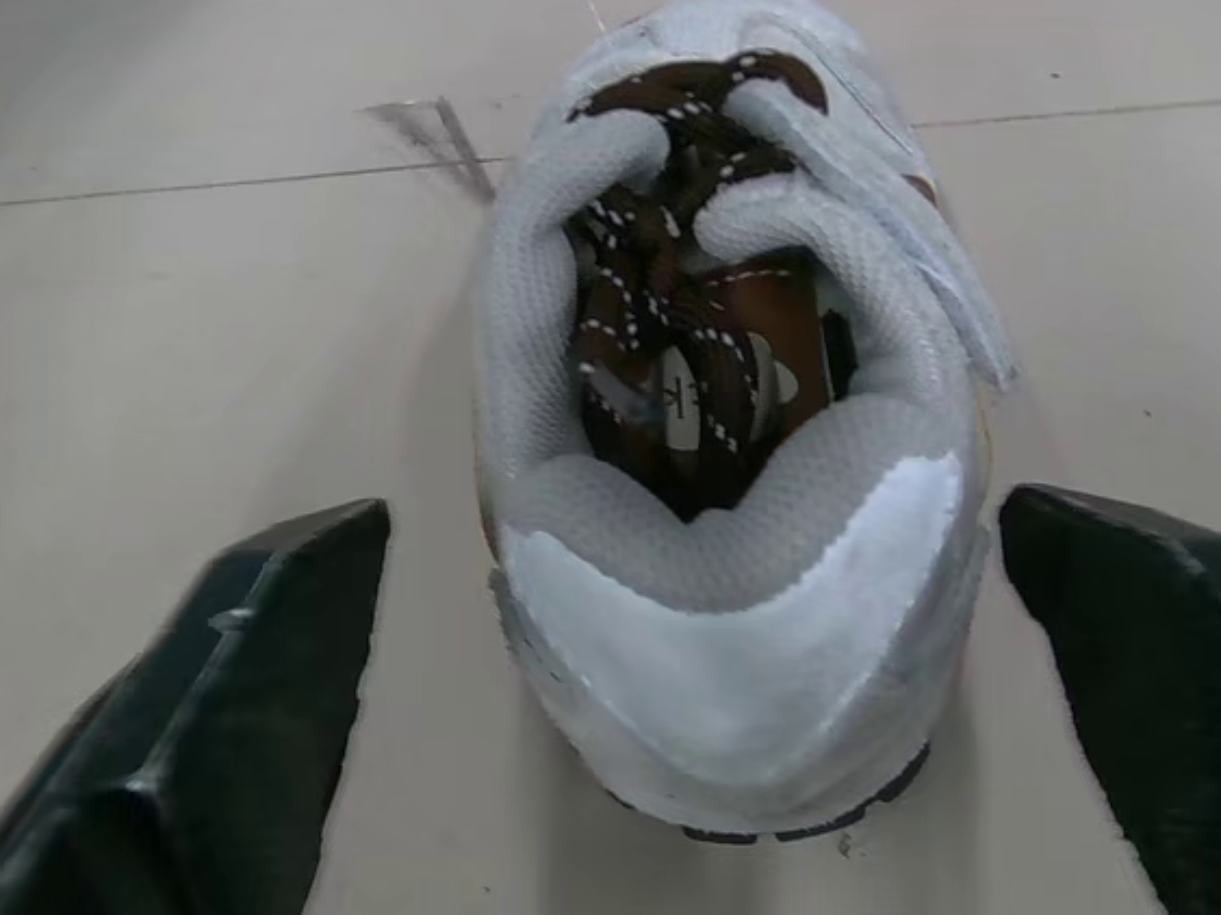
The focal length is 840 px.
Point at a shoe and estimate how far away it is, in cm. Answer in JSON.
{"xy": [738, 621], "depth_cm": 6.6}
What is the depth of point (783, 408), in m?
0.092
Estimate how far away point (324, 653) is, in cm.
7.9
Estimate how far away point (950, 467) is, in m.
0.075
